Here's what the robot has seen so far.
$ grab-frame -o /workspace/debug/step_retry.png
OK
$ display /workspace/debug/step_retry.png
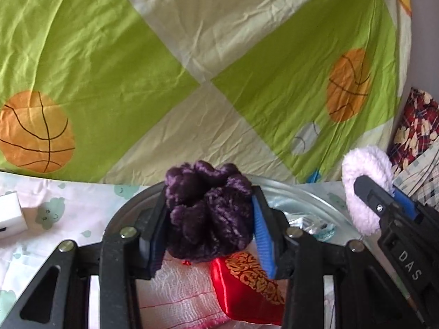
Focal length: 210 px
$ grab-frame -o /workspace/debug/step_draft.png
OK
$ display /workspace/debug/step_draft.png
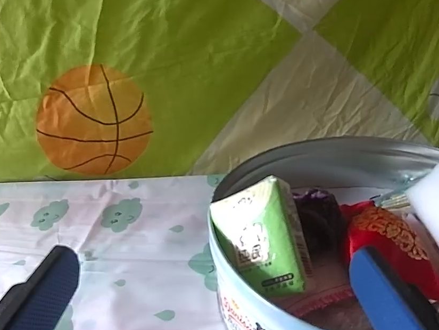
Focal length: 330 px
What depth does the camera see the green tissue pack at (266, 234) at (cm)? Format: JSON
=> {"estimate_cm": 17.5}
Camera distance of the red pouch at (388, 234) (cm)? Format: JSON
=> {"estimate_cm": 16.9}
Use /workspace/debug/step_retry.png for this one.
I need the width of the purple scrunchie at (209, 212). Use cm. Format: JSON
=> {"estimate_cm": 4.3}
